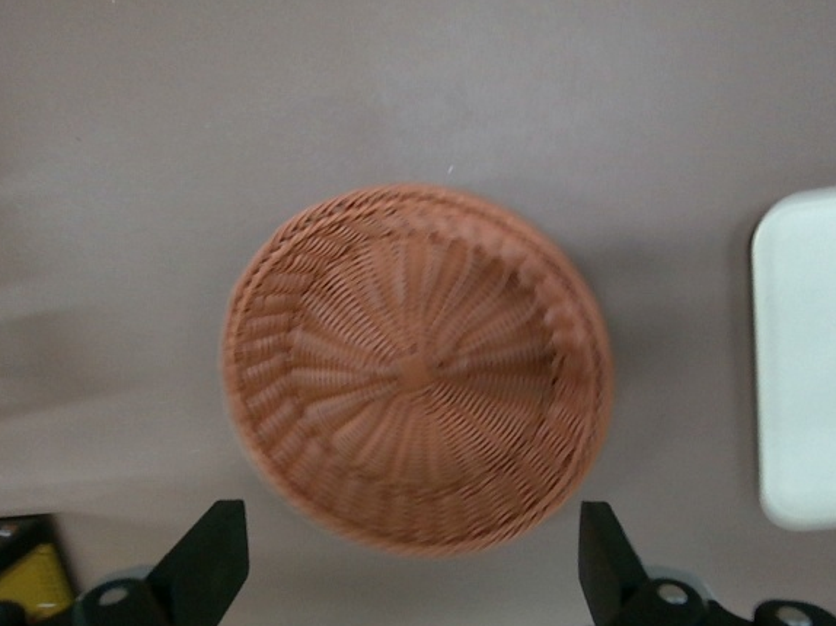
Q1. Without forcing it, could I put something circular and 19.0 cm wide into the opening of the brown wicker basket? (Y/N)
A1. Y.

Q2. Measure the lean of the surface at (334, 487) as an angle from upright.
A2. 32°.

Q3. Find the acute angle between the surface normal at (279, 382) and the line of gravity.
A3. 61°.

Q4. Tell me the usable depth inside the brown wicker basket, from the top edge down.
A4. 4.6 cm.

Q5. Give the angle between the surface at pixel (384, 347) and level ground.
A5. 2°.

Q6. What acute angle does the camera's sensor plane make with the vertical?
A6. 73°.

